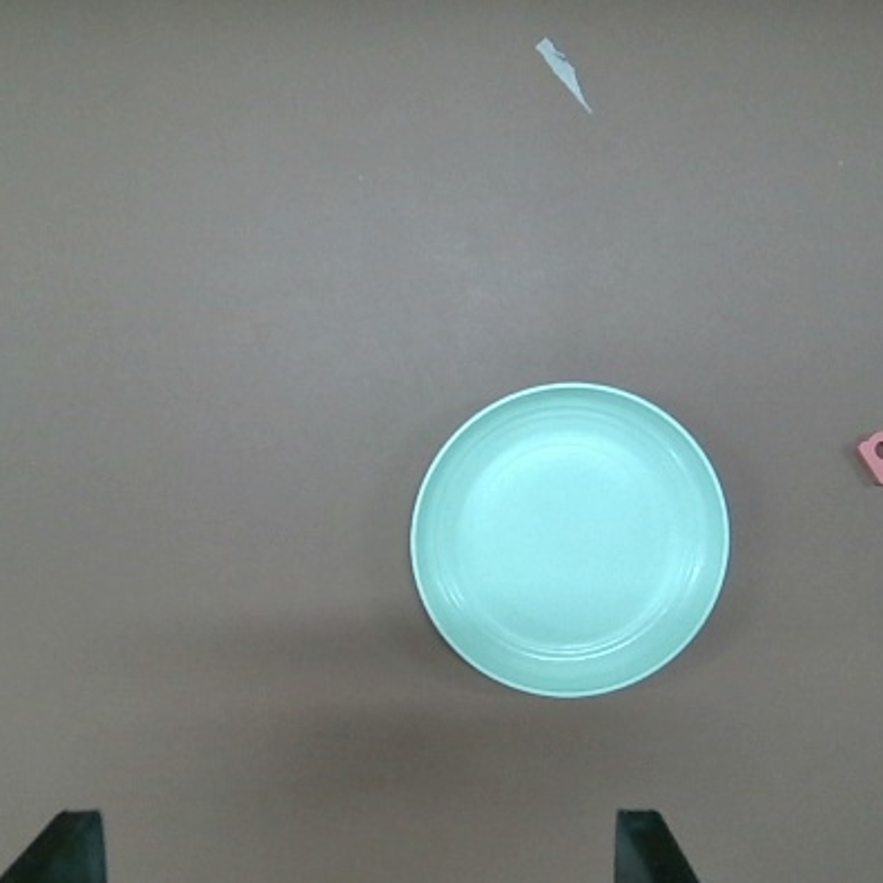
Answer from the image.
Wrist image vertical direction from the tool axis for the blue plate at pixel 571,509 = up
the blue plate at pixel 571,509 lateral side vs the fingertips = right
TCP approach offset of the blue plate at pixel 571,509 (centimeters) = 39.5
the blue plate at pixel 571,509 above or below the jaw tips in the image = above
